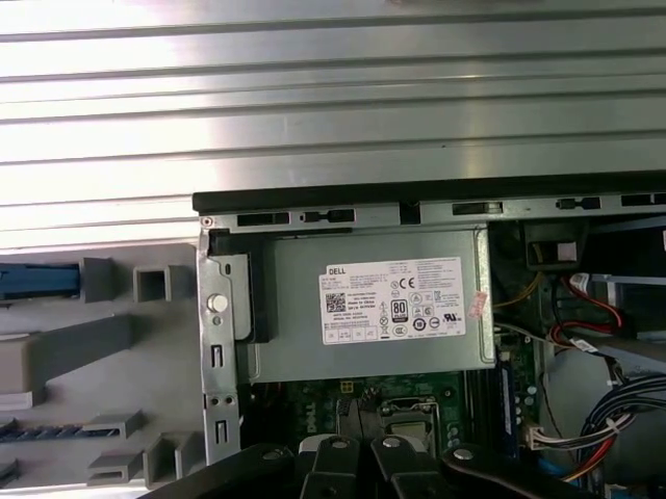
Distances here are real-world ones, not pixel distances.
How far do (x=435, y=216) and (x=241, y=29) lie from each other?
290 millimetres

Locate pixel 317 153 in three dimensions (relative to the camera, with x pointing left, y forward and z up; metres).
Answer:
(0.014, 0.382, 0.093)

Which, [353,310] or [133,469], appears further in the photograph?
[133,469]

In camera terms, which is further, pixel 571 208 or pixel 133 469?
pixel 133 469

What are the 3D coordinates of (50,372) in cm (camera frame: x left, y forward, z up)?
(17.4, 25.1, -7.3)

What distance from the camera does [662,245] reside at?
0.240 meters

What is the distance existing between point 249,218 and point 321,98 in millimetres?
216

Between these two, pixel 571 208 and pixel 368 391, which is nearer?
pixel 571 208

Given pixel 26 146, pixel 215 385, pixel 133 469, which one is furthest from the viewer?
pixel 26 146

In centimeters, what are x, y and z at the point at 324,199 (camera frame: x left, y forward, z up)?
(0.5, 21.0, 2.8)

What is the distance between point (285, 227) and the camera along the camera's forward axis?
211 mm

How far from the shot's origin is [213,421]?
0.668ft

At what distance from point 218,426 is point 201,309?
0.059 meters

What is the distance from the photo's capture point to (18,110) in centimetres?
37.7

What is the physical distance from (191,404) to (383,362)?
0.742 feet

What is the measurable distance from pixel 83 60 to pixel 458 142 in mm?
358

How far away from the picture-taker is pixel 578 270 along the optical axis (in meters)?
0.318

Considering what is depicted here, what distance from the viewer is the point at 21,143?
37.6cm

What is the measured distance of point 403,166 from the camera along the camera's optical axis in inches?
15.07

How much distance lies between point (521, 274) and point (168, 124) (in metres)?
0.353

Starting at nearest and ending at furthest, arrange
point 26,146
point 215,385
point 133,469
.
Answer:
point 215,385 < point 133,469 < point 26,146

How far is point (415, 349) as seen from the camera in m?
0.221

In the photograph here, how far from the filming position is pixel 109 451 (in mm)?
361
